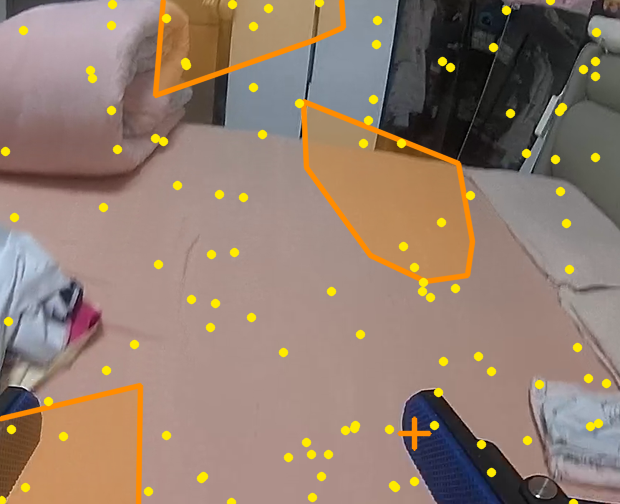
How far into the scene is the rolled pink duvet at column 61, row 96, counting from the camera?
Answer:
About 71.9 centimeters
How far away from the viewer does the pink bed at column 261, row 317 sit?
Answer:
About 57.7 centimeters
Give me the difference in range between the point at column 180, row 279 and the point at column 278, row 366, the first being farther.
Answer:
About 11.1 centimeters
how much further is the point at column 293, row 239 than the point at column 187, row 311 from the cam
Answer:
About 21.0 centimeters
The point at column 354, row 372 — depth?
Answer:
About 51.9 centimeters
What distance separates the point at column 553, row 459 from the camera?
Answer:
About 43.7 centimeters
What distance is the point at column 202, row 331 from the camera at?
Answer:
About 53.1 centimeters
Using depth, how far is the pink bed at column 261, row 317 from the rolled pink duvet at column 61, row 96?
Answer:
About 58.7 centimeters
